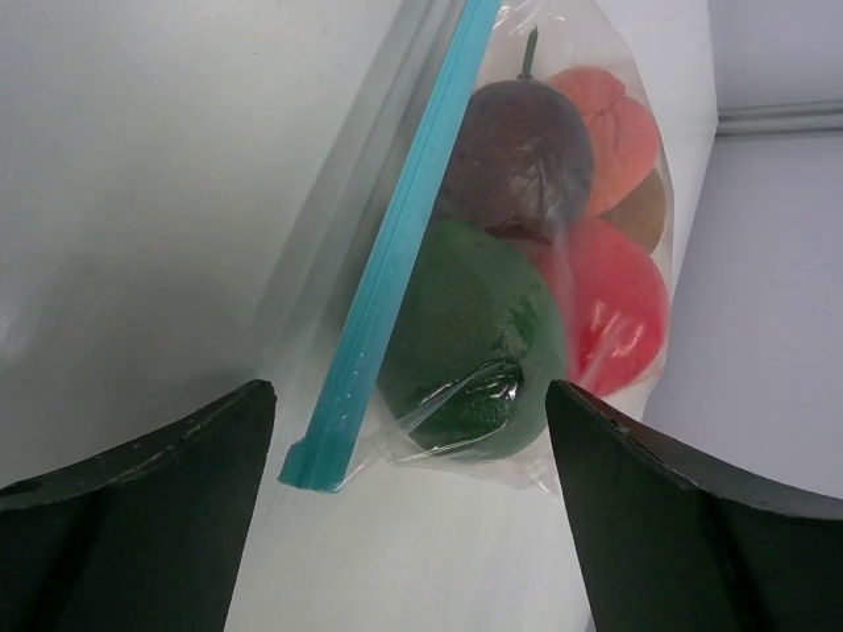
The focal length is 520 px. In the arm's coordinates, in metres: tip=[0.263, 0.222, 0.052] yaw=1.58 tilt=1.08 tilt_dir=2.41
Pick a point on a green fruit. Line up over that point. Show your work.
Green fruit: at (478, 325)
Going straight down, the gripper lands at: (401, 388)
Gap right in the picture ≈ 0.015 m
Gap up in the picture ≈ 0.019 m
Picture right, in the arm's axes = (cos(yaw), sin(yaw)) = (cos(1.58), sin(1.58)) = (-0.009, 1.000)
Picture up, in the arm's axes = (-sin(yaw), cos(yaw)) = (-1.000, -0.009)
Move = gap right · picture right + gap up · picture up = 0.015 · (-0.009, 1.000) + 0.019 · (-1.000, -0.009) = (-0.019, 0.015) m
Target = tip + move = (0.263, 0.222) + (-0.019, 0.015) = (0.244, 0.237) m
Length of the move = √((-0.019)² + 0.015²) = 0.024 m
Lined up already (within 0.02 m)? 0.024 ≥ 0.02, so no
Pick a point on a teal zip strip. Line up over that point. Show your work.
Teal zip strip: at (318, 461)
Going straight down, the gripper lands at: (401, 388)
Gap right in the picture ≈ -0.029 m
Gap up in the picture ≈ -0.013 m
Picture right, in the arm's axes = (cos(yaw), sin(yaw)) = (cos(1.58), sin(1.58)) = (-0.009, 1.000)
Picture up, in the arm's axes = (-sin(yaw), cos(yaw)) = (-1.000, -0.009)
Move = gap right · picture right + gap up · picture up = -0.029 · (-0.009, 1.000) + (-0.013) · (-1.000, -0.009) = (0.013, -0.029) m
Target = tip + move = (0.263, 0.222) + (0.013, -0.029) = (0.276, 0.193) m
Length of the move = √(0.013² + (-0.029)²) = 0.032 m
Lined up already (within 0.02 m)? 0.032 ≥ 0.02, so no
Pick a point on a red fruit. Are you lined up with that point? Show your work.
Red fruit: at (607, 286)
Going straight down, the gripper lands at: (401, 388)
Gap right in the picture ≈ 0.087 m
Gap up in the picture ≈ 0.026 m
Picture right, in the arm's axes = (cos(yaw), sin(yaw)) = (cos(1.58), sin(1.58)) = (-0.009, 1.000)
Picture up, in the arm's axes = (-sin(yaw), cos(yaw)) = (-1.000, -0.009)
Move = gap right · picture right + gap up · picture up = 0.087 · (-0.009, 1.000) + 0.026 · (-1.000, -0.009) = (-0.027, 0.087) m
Target = tip + move = (0.263, 0.222) + (-0.027, 0.087) = (0.236, 0.309) m
Length of the move = √((-0.027)² + 0.087²) = 0.091 m
Lined up (within 0.02 m)? 0.091 ≥ 0.02, so no
